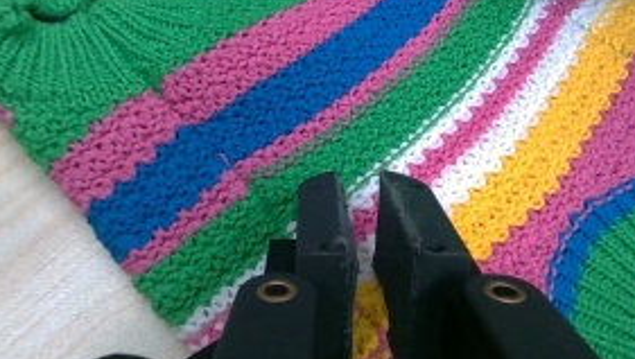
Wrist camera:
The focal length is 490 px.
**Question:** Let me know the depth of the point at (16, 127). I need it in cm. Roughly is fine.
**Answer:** Roughly 11 cm

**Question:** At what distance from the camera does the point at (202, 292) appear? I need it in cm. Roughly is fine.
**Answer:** Roughly 10 cm

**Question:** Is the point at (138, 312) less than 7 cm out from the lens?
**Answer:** No

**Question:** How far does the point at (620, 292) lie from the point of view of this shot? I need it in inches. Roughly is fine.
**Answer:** Roughly 4 in

